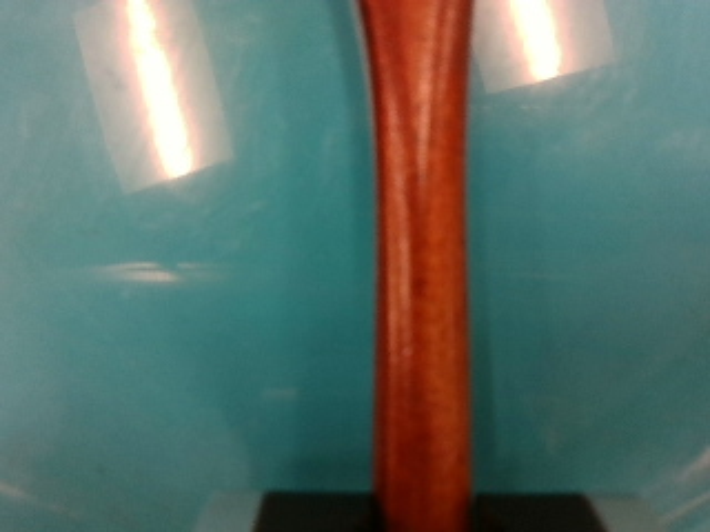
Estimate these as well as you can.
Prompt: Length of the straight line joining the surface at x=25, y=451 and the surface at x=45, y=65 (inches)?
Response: 1.6 in or so.

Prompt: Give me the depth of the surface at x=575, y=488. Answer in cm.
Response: About 7.0 cm from the camera.

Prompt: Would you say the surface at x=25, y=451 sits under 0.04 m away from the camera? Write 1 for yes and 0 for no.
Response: 0

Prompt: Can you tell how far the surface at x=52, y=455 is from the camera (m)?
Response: The surface at x=52, y=455 sits about 0.070 m away.

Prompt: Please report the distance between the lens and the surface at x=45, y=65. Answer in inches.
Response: Its depth is about 2.7 in.

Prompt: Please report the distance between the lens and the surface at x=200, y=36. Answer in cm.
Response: I'd estimate 6.9 cm.

